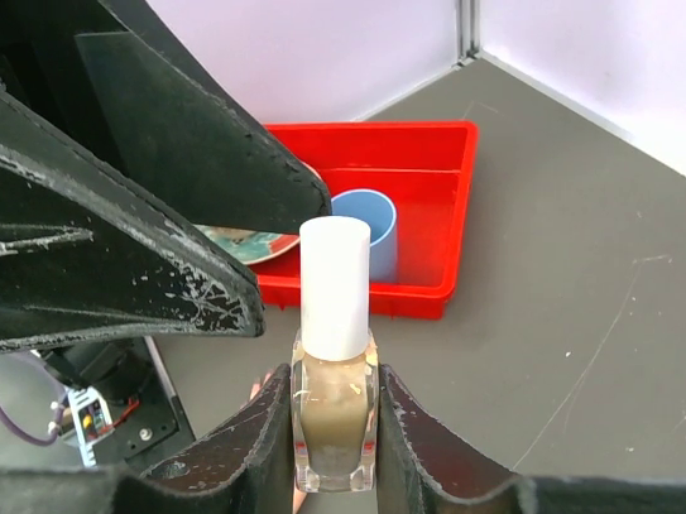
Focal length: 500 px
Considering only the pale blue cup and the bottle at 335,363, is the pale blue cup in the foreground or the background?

The background.

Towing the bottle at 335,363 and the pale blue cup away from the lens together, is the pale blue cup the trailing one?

No.

